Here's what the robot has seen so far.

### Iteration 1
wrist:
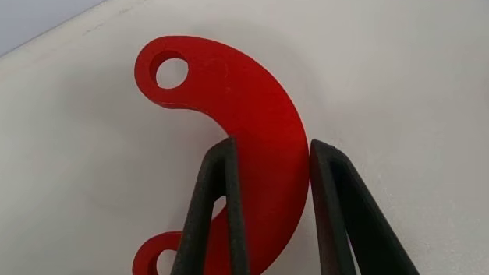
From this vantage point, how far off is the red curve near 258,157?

12.7 centimetres


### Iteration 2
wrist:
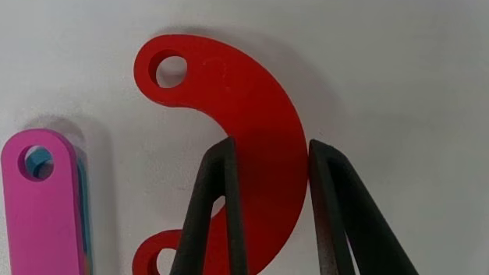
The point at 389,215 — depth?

14.1 centimetres

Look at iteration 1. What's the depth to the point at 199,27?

16.2 centimetres

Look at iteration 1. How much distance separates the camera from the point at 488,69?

15.9 centimetres

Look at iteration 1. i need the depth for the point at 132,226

14.3 centimetres

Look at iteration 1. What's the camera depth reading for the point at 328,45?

16.1 centimetres

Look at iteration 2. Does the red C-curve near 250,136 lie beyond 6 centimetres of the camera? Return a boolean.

True

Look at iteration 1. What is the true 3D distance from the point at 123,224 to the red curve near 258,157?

4.6 centimetres

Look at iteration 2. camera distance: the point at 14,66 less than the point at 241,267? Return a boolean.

False

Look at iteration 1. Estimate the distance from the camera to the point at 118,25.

16.1 centimetres

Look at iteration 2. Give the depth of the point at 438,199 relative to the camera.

14.1 centimetres

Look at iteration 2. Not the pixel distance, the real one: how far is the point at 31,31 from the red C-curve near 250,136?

7.0 centimetres

